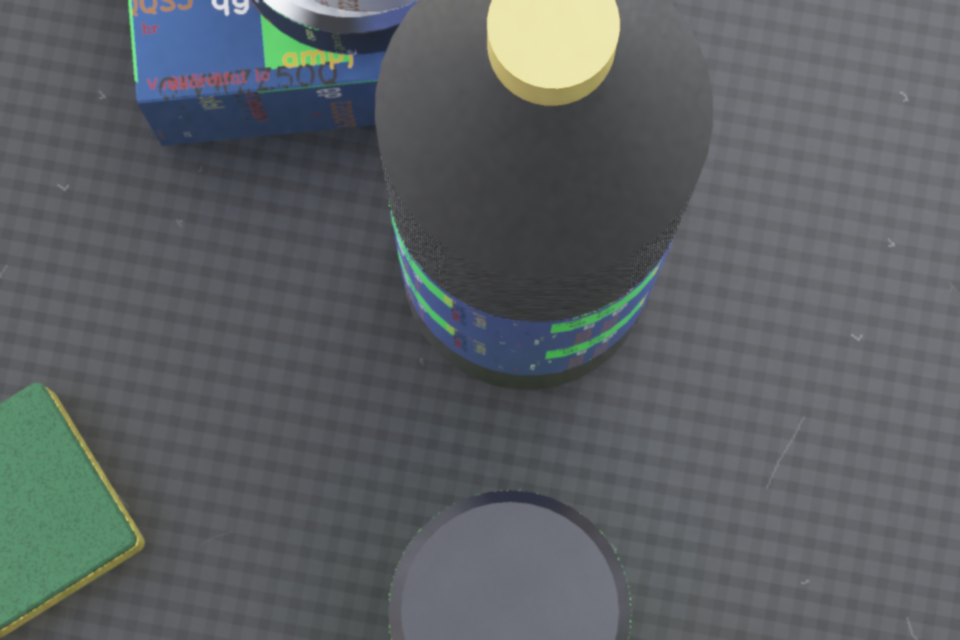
Operator: How far is the bottle at <538, 174> from me, looking through this camera? Use a full sentence.
Robot: The estimated depth of the bottle at <538, 174> from the camera is 0.573 meters.
Operator: Please estimate how far the surface at <698, 94> lies from the bottle at <538, 174>. Use a full sentence.
Robot: Measured point to point, the surface at <698, 94> and the bottle at <538, 174> are 0.056 meters apart.
Operator: How long would a straight line from the surface at <15, 527> to the surface at <290, 47> be? Use a full sentence.
Robot: The Euclidean distance from the surface at <15, 527> to the surface at <290, 47> measures 0.188 meters.
Operator: Is the surface at <15, 527> less than 0.5 meters from the camera?
Robot: No.
